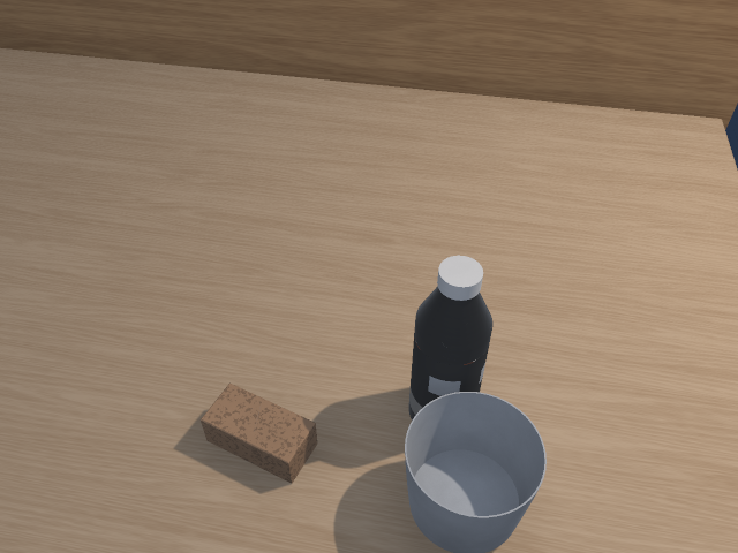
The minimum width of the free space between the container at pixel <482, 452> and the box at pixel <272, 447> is 0.079 m.
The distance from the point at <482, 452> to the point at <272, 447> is 0.166 m.
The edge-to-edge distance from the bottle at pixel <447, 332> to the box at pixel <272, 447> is 0.081 m.
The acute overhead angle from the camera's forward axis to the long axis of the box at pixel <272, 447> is 63°.
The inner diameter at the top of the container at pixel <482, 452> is 0.094 m.
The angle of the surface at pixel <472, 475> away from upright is 90°.
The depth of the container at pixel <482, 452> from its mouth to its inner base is 0.072 m.
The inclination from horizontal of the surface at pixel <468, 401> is 86°.
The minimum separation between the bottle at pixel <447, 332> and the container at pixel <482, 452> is 0.006 m.
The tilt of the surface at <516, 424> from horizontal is 86°.
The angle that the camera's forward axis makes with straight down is 44°.
